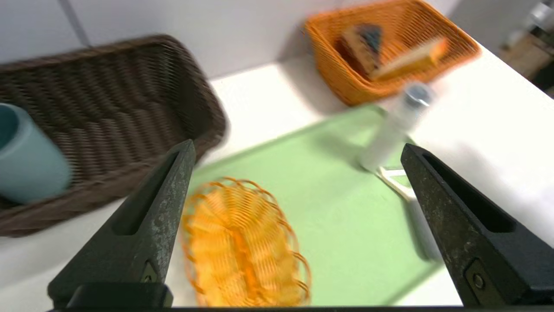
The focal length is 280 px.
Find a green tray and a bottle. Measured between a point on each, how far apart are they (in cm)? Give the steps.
Green tray: at (345, 212), depth ~ 39.0 cm
Bottle: at (414, 100), depth ~ 31.0 cm
Offset across the image ~ 15.3 cm
Depth offset = 39.0 - 31.0 = 8.0 cm
Distance = sqrt(offset across the image**2 + depth offset**2) = sqrt(15.3**2 + 8.0**2) = 17.3 cm
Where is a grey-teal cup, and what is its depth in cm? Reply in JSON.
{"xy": [35, 169], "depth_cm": 28.0}
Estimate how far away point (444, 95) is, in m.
0.557
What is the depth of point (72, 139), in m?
0.390
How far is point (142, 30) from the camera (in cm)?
36.9
